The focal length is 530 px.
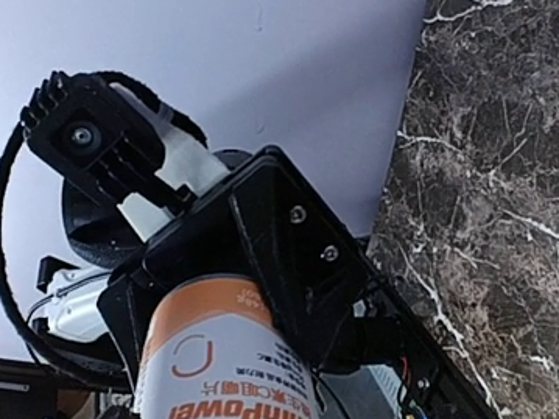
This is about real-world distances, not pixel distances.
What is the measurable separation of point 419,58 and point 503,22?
17.7cm

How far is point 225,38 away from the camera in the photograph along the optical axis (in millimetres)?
683

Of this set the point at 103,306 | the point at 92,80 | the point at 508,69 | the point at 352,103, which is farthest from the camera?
the point at 352,103

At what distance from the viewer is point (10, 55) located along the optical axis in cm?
62.2

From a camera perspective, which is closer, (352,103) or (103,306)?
(103,306)

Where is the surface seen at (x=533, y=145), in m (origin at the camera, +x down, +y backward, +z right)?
(-0.058, -0.468, 0.242)

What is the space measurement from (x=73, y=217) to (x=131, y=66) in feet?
1.422

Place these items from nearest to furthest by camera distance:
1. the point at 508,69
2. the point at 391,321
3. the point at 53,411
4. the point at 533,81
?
the point at 533,81
the point at 508,69
the point at 391,321
the point at 53,411

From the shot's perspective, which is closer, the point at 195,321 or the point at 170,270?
the point at 195,321

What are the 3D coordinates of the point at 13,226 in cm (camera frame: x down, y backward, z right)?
(3.0, -70.7, -38.4)

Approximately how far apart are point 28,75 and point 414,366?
0.615 metres

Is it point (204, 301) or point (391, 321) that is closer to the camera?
point (204, 301)

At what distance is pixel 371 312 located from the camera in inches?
28.29

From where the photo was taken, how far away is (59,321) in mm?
450

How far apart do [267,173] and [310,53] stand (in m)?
0.558

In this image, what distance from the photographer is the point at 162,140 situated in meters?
0.203

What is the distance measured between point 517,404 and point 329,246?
1.190 feet

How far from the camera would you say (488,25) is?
21.16 inches

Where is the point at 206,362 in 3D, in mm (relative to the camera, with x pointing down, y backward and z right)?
(40, -134, -19)

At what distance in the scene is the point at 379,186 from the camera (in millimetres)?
819

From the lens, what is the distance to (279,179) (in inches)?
7.83

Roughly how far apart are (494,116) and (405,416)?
0.381 meters

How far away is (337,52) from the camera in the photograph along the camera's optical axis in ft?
2.375
